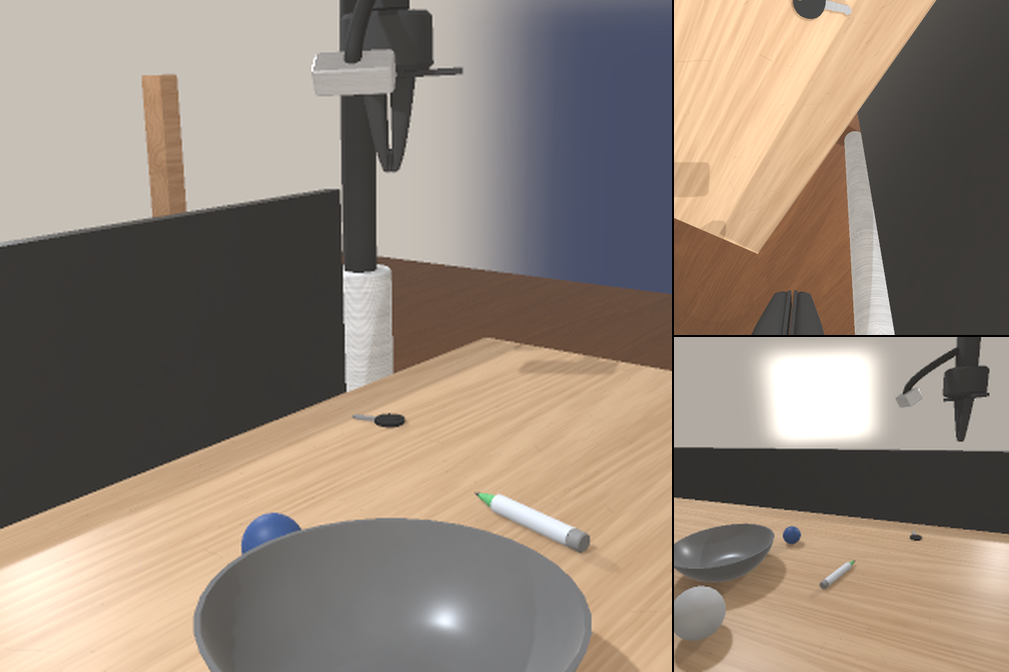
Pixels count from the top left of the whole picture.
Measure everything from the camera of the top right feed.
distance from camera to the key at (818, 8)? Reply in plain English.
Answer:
I'd estimate 252 mm.
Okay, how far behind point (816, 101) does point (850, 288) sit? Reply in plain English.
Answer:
Close to 1540 mm.
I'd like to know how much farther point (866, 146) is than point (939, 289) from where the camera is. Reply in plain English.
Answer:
Roughly 512 mm.
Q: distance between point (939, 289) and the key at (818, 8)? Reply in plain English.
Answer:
approx 361 mm
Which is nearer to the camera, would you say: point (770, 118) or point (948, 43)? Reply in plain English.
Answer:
It's point (770, 118).
